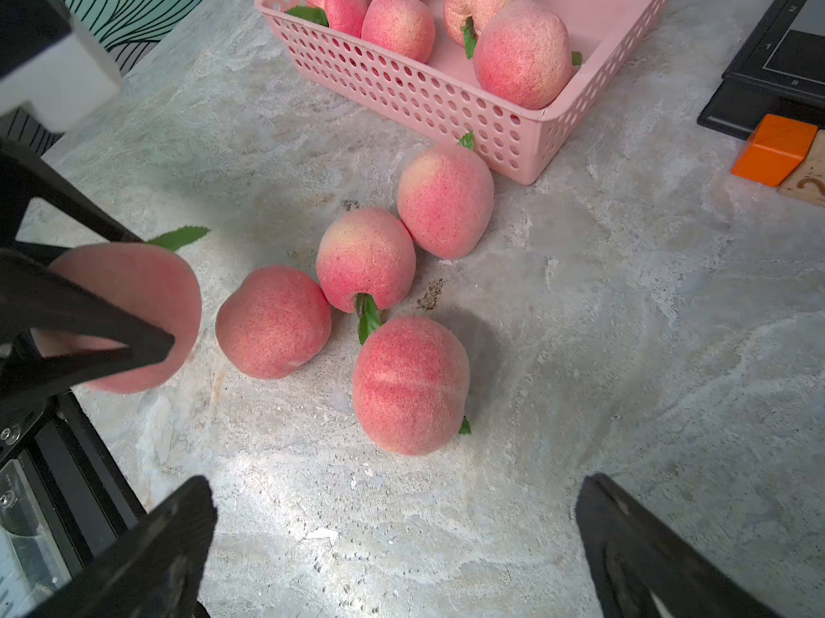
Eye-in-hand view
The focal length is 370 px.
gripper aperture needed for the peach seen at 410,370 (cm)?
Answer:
6.9 cm
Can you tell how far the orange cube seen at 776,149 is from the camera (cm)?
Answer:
24.7 cm
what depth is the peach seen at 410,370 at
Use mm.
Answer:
209 mm
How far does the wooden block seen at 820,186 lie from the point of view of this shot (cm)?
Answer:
24.3 cm
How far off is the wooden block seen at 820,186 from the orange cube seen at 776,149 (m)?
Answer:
0.035 m
